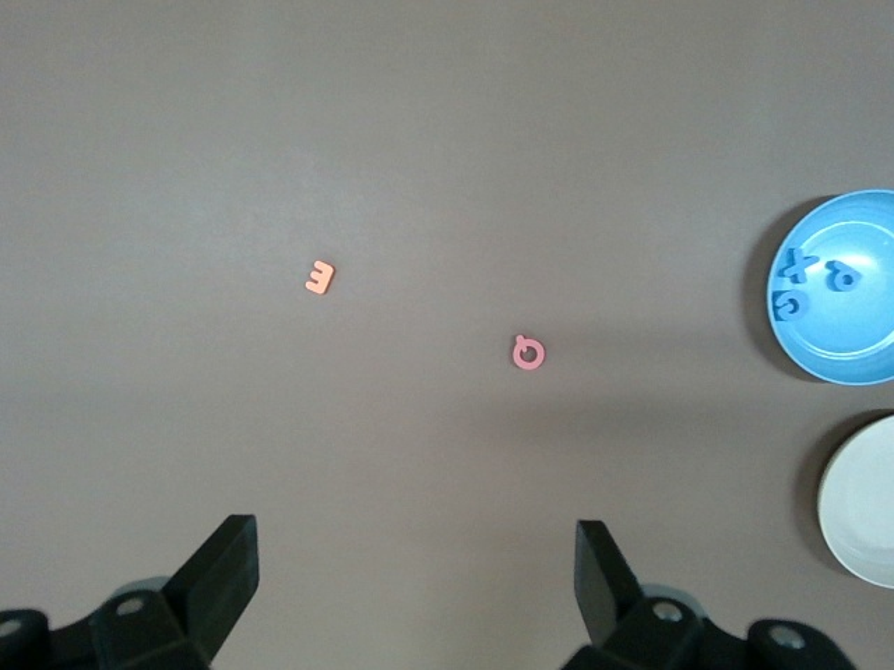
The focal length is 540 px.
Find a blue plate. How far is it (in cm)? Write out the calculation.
Position in the image: (830, 286)
Edge pixels: (830, 200), (830, 380)
Size in the image = 380 - 200 = 180 px
Physical size: about 18.4 cm
Distance from the camera = focal length * physical size / size in the image = 540 * 18.4 / 180 = 55.2 cm
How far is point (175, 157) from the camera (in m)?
0.561
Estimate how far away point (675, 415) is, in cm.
58.8
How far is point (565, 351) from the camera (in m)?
0.581
